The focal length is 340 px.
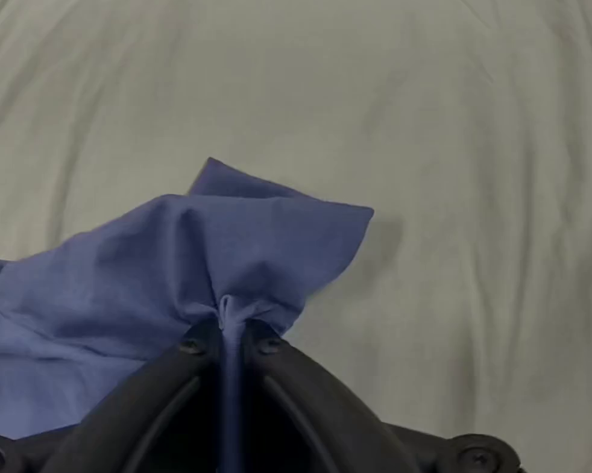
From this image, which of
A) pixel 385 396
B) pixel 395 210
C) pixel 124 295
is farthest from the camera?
pixel 395 210

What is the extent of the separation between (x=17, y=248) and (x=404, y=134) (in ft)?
0.859

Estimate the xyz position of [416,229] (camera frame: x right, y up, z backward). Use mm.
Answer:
(60, 2, -167)

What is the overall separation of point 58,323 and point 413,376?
163mm

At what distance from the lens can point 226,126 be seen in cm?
19.5

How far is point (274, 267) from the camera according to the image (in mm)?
129

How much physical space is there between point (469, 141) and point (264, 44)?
148mm

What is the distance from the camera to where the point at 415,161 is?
17.7cm

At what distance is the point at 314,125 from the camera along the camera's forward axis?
18.9 centimetres

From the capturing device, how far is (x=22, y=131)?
8.59 inches

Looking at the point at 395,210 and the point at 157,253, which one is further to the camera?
the point at 395,210

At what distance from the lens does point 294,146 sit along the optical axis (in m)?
0.186

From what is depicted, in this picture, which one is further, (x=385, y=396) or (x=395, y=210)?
(x=395, y=210)

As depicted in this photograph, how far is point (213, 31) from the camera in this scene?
0.221 m

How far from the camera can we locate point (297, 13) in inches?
8.55

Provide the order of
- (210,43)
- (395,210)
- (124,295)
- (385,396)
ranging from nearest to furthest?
(124,295) < (385,396) < (395,210) < (210,43)

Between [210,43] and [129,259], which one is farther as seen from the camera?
[210,43]

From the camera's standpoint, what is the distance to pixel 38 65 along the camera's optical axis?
0.799ft

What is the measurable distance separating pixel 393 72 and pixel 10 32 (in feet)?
1.541

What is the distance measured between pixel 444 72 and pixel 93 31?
1.006 ft

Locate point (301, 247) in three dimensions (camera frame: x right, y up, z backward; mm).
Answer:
(2, -4, -134)

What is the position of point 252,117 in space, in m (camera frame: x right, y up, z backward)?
(-0.025, 0.071, -0.195)

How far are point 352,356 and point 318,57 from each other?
17.7 cm
